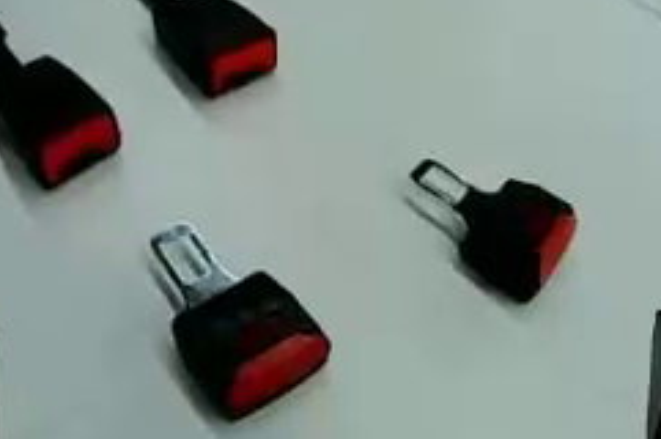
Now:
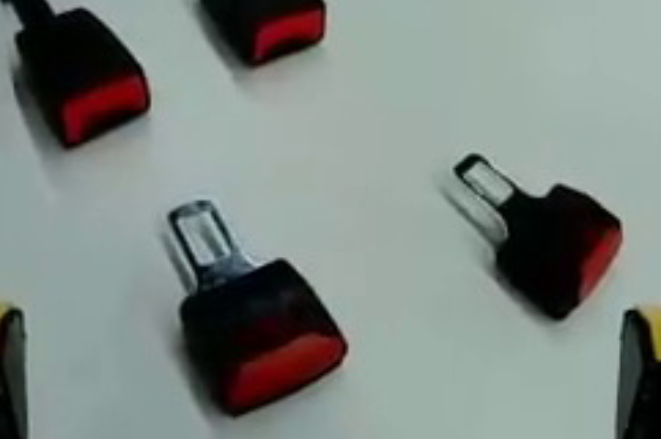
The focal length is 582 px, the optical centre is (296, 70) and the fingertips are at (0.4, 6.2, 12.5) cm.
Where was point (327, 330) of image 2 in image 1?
[311, 331]
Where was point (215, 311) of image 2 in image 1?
[204, 325]
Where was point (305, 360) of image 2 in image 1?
[294, 361]
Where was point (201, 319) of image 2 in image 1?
[192, 334]
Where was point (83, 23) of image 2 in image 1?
[50, 70]
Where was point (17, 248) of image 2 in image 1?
[12, 286]
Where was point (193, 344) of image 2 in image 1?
[187, 357]
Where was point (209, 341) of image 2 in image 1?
[202, 353]
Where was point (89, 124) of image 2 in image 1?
[65, 165]
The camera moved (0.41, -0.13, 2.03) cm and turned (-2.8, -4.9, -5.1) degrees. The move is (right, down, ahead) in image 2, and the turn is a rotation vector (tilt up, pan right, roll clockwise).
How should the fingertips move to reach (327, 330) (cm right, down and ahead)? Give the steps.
Same point in image 1: (311, 331)
Lens distortion: noticeable, but triangulation still works here
Without the rotation = (311, 331) rotated by (2.8, 4.9, 5.1) degrees = (338, 301)
Disparity in y = 301 - 330 = -29 px
Pixels from centre = 301 - 70 = 231 px
Depth = (focal length * move down - pixels from centre * move ahead) / disparity = (582 * (-0.13) - 231 * 2.03) / (-29) = (-75.66 - 468.93) / (-29) = -544.59 / (-29) = 18.8 cm
Right of the camera ~ 1.1 cm
Down from the camera ~ 9.1 cm
From the fingertips = (right, down, depth) - fingertips = (1.1, 9.1, 18.8) - (0.4, 6.2, 12.5) = (0.7, 2.9, 6.3) cm
If I closed now, would that point be between the fingertips? no
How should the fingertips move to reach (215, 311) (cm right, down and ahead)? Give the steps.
Same point in image 1: (204, 325)
Lens distortion: too large to triangulate
Estimated depth ~ 20.0 cm
Right of the camera ~ -3.0 cm
Down from the camera ~ 8.9 cm
From the fingertips = (right, down, depth) - fingertips = (-3.0, 8.9, 20.0) - (0.4, 6.2, 12.5) = (-3.4, 2.7, 7.5) cm
If I closed now, would that point be between the fingertips? no
